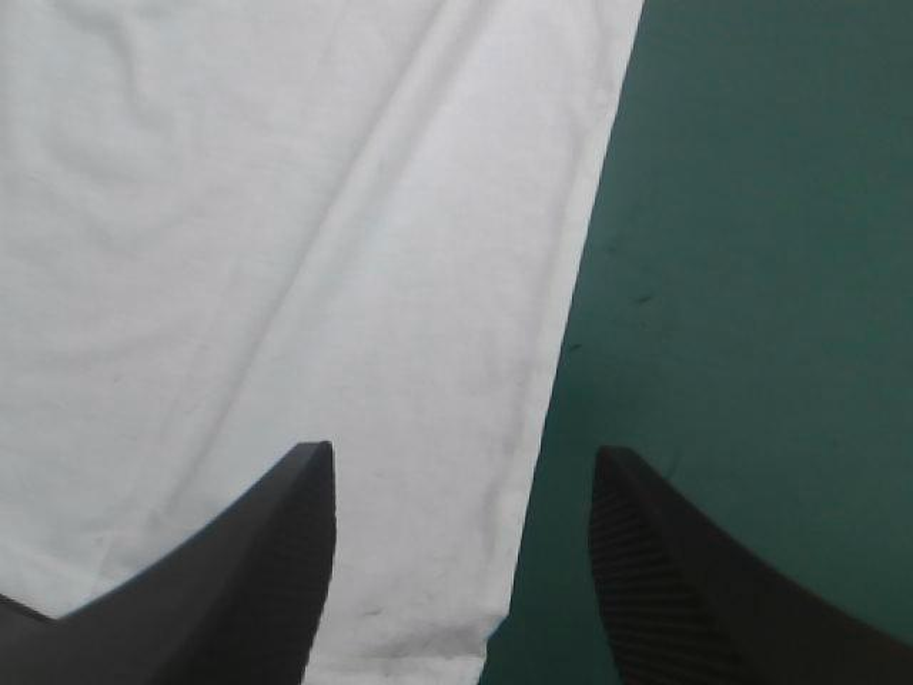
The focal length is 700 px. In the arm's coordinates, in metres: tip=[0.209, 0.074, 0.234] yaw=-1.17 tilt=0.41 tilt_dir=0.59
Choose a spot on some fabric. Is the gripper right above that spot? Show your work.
Fabric: at (293, 220)
Where the gripper would land: (489, 408)
Error right in the picture ≈ -0.079 m
Error up in the picture ≈ 0.073 m
Picture right, in the arm's axes = (cos(yaw), sin(yaw)) = (cos(-1.17), sin(-1.17)) = (0.390, -0.921)
Picture up, in the arm's axes = (-sin(yaw), cos(yaw)) = (0.921, 0.390)
Move = error right · picture right + error up · picture up = -0.079 · (0.390, -0.921) + 0.073 · (0.921, 0.390) = (0.036, 0.101) m
New position = tip + move = (0.209, 0.074) + (0.036, 0.101) = (0.245, 0.175) m
Length of the move = √(0.036² + 0.101²) = 0.107 m
Lined up (within 0.02 m)? 0.107 ≥ 0.02, so no
